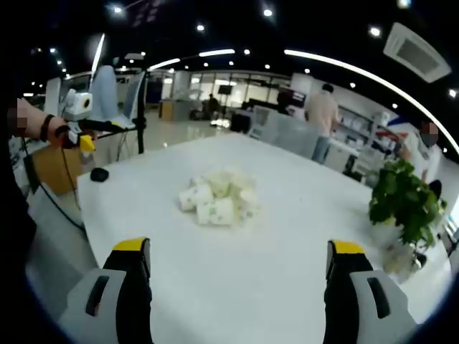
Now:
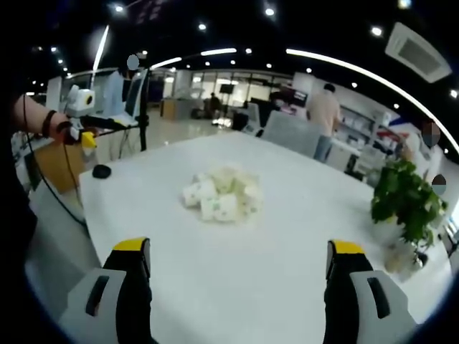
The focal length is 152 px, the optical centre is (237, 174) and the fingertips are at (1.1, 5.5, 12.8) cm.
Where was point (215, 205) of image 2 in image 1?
[211, 209]
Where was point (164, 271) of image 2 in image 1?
[164, 271]
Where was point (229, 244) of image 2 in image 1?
[225, 247]
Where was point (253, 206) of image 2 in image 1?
[249, 210]
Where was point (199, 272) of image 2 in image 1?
[195, 275]
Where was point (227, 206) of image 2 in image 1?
[223, 210]
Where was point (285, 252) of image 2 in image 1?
[282, 256]
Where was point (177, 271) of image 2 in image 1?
[174, 274]
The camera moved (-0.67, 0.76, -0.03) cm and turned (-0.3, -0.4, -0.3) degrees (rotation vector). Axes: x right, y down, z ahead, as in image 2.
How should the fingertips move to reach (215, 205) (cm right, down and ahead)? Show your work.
Match in image 1: (211, 209)
Lens distortion: small
With the camera's turn undone = (211, 209) rotated by (0.3, 0.4, 0.3) degrees = (212, 208)
Disparity in x = 212 - 215 = -3 px, too small to triangulate
Estimated depth: about 34.3 cm
Right of the camera: about -4.9 cm
Down from the camera: about 7.2 cm
From the fingertips = (right, down, depth) - fingertips = (-4.9, 7.2, 34.3) - (1.1, 5.5, 12.8) = (-6.0, 1.7, 21.5) cm
Between the fingers? no
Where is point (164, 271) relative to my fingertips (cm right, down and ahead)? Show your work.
Match in image 1: (164, 271)
Lens distortion: too large to triangulate
Estimated depth: about 21.9 cm
Right of the camera: about -13.6 cm
Down from the camera: about 18.2 cm
From the fingertips = (right, down, depth) - fingertips = (-13.6, 18.2, 21.9) - (1.1, 5.5, 12.8) = (-14.7, 12.7, 9.1) cm
Between the fingers? no
